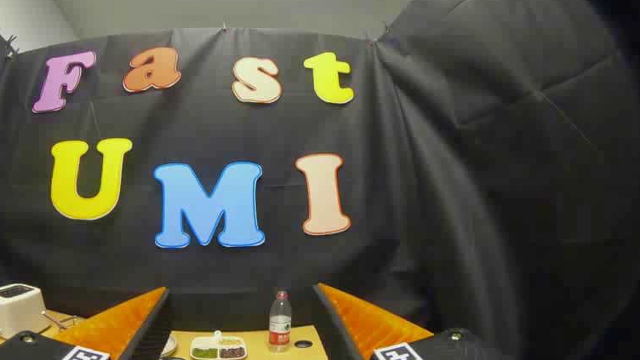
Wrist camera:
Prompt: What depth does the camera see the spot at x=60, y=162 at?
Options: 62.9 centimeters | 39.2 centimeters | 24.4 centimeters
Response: 62.9 centimeters

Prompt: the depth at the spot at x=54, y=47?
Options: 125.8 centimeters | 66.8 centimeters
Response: 66.8 centimeters

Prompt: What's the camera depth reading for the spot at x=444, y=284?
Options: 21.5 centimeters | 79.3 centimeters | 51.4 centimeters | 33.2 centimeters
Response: 79.3 centimeters

